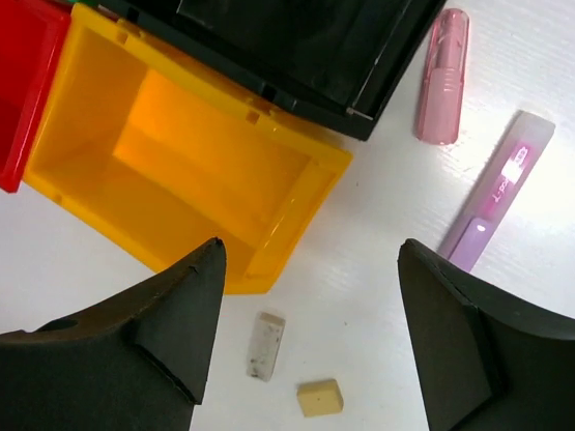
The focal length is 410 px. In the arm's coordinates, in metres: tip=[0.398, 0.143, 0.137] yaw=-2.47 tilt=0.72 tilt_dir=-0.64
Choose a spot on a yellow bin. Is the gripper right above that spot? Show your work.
Yellow bin: pixel (168, 156)
Where the gripper would land: (358, 183)
Error right in the image: about -0.149 m
Error up in the image: about 0.017 m
Image right, in the arm's axes = (cos(yaw), sin(yaw)) = (cos(-2.47), sin(-2.47)) = (-0.783, -0.622)
Image up, in the arm's axes = (-sin(yaw), cos(yaw)) = (0.622, -0.783)
Move = error right * image right + error up * image up = -0.149 * (-0.783, -0.622) + 0.017 * (0.622, -0.783) = (0.127, 0.079) m
Target = tip + move = (0.398, 0.143) + (0.127, 0.079) = (0.525, 0.222) m
Length of the move = sqrt(0.127^2 + 0.079^2) = 0.150 m
Lined up (within 0.02 m)? 0.150 >= 0.02, so no
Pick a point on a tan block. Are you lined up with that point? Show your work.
Tan block: pixel (319, 399)
Where the gripper would land: (358, 183)
Error right in the image: about -0.029 m
Error up in the image: about -0.174 m
Image right, in the arm's axes = (cos(yaw), sin(yaw)) = (cos(-2.47), sin(-2.47)) = (-0.783, -0.622)
Image up, in the arm's axes = (-sin(yaw), cos(yaw)) = (0.622, -0.783)
Move = error right * image right + error up * image up = -0.029 * (-0.783, -0.622) + (-0.174) * (0.622, -0.783) = (-0.086, 0.154) m
Target = tip + move = (0.398, 0.143) + (-0.086, 0.154) = (0.312, 0.297) m
Length of the move = sqrt((-0.086)^2 + 0.154^2) = 0.176 m
Lined up (within 0.02 m)? 0.176 >= 0.02, so no
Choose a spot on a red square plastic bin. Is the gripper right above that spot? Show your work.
Red square plastic bin: pixel (23, 24)
Where the gripper would land: (358, 183)
Error right in the image: about -0.264 m
Error up in the image: about 0.121 m
Image right, in the arm's axes = (cos(yaw), sin(yaw)) = (cos(-2.47), sin(-2.47)) = (-0.783, -0.622)
Image up, in the arm's axes = (-sin(yaw), cos(yaw)) = (0.622, -0.783)
Move = error right * image right + error up * image up = -0.264 * (-0.783, -0.622) + 0.121 * (0.622, -0.783) = (0.282, 0.069) m
Target = tip + move = (0.398, 0.143) + (0.282, 0.069) = (0.680, 0.212) m
Length of the move = sqrt(0.282^2 + 0.069^2) = 0.290 m
Lined up (within 0.02 m)? 0.290 >= 0.02, so no
